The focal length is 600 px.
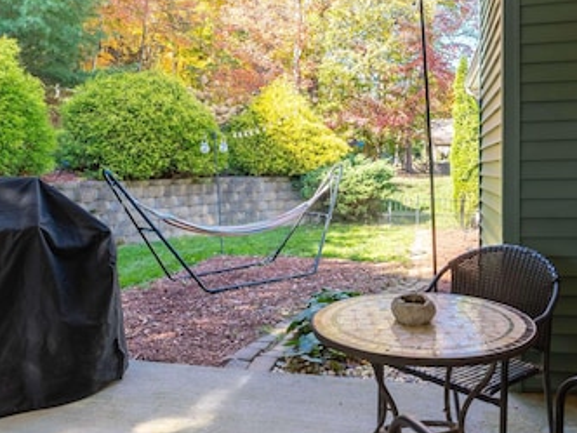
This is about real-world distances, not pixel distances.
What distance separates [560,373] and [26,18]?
29.5 feet

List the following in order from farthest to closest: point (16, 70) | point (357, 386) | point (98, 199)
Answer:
point (98, 199) → point (16, 70) → point (357, 386)

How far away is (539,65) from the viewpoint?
8.91 feet

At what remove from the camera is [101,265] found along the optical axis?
9.17 feet

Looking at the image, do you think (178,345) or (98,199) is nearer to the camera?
(178,345)

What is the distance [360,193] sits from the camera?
9.83 metres

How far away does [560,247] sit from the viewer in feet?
8.95

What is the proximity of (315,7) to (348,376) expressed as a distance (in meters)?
10.0

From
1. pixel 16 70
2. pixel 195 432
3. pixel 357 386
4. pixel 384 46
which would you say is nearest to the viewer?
pixel 195 432

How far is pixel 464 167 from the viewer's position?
7.80 m

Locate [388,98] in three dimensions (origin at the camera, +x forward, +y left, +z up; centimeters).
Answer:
(1156, -192, 226)

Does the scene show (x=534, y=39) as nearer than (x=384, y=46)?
Yes

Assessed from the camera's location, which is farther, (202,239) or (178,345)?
(202,239)

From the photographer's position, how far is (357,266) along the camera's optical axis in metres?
6.53

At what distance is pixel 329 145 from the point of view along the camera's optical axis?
416 inches

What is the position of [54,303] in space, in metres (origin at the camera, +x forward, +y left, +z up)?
(2.61, 1.02, -0.38)

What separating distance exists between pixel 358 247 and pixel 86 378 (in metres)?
5.40

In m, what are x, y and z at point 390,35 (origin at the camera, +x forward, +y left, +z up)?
(11.40, -1.92, 3.40)

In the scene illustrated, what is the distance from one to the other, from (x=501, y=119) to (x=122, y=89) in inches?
240

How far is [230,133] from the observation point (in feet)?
33.1

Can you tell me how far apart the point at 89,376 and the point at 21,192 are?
0.90m

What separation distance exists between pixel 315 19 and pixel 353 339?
10.9 metres

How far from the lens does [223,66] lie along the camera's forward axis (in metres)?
12.0
